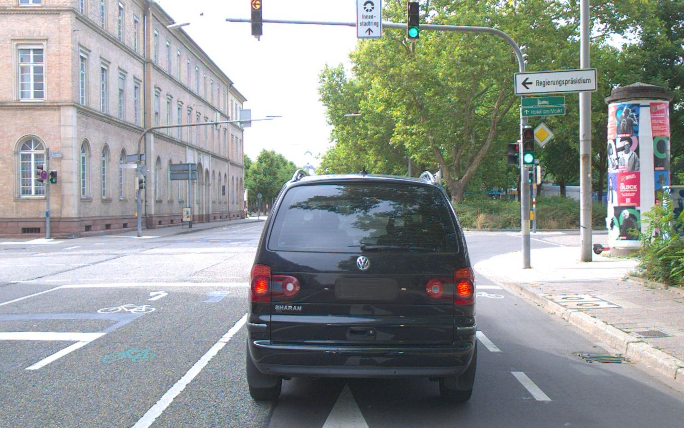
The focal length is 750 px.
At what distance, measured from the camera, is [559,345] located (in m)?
8.40

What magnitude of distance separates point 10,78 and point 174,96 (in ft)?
64.1

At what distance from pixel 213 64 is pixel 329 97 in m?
12.5

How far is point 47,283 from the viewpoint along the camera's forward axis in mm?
15297

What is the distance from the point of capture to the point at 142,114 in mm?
47103

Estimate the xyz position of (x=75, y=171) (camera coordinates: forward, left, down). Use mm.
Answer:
(35416, 12388, -1863)

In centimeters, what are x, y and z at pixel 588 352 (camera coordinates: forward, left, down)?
(806, -268, 143)

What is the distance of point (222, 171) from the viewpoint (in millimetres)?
73671

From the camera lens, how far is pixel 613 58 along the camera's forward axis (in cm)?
4599

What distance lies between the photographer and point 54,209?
3533cm

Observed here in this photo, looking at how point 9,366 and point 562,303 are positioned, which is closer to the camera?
point 9,366

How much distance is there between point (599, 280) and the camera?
13479 millimetres

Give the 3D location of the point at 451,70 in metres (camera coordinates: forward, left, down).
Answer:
(36.86, -5.42, -6.73)

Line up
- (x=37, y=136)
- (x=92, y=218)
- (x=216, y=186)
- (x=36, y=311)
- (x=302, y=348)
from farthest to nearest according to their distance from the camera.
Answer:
(x=216, y=186) > (x=92, y=218) > (x=37, y=136) > (x=36, y=311) > (x=302, y=348)

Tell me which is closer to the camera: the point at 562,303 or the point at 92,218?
the point at 562,303

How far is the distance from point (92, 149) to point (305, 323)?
115 ft

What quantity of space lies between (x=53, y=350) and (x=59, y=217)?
2922 centimetres

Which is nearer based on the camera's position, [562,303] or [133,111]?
[562,303]

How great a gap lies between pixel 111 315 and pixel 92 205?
95.4ft

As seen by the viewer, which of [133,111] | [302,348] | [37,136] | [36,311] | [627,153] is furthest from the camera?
[133,111]

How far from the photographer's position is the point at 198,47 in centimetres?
6027

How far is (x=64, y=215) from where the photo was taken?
35.3 meters

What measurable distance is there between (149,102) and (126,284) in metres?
35.1
